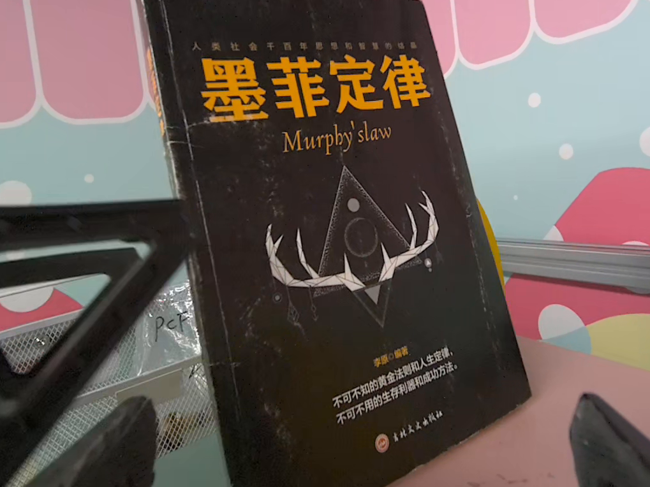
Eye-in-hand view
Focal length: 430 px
Q1. Point (170, 257) is how far from the camera? In centimeters, please.
A1. Roughly 13.7 cm.

Q2. What's the range from the camera to point (189, 396)? In centimeters, please.
A2. Roughly 41.3 cm.

Q3. Who's closer to the camera, point (611, 472) or point (282, 465)?
A3. Point (611, 472).

Q4. For point (166, 211) and point (527, 350), whose distance to the camera is larger?
A4. Point (527, 350).

